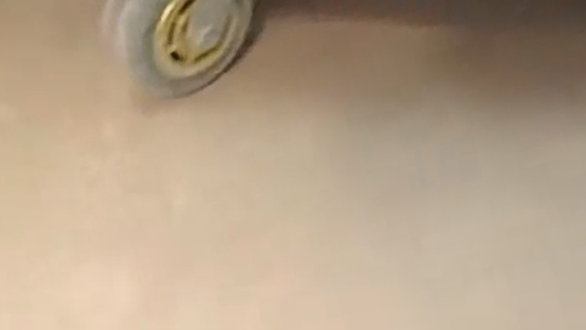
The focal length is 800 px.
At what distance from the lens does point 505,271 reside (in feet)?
2.195

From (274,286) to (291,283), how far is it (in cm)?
1.5

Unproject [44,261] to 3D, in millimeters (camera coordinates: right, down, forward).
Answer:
(-185, 72, 581)

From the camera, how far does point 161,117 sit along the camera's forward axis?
70.1cm

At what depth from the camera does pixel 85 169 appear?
2.145ft

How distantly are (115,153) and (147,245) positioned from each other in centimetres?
9.8

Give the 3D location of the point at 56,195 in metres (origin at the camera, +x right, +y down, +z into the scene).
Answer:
(-0.191, 0.025, 0.633)

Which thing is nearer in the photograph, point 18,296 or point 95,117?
point 18,296

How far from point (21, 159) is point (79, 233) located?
0.100m

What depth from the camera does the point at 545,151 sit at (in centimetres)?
76.6

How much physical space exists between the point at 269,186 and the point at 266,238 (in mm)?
58

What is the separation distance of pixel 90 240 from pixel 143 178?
0.080 meters

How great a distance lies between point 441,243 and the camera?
2.237ft

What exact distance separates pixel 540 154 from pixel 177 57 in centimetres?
35.0

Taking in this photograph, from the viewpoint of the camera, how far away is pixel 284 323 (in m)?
0.584

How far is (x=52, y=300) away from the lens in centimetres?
55.9

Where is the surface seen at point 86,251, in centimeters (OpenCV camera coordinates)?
(-15.6, 6.6, 59.5)

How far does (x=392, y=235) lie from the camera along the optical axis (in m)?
0.681

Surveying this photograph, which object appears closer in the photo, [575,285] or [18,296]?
[18,296]

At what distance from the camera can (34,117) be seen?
69.1 centimetres
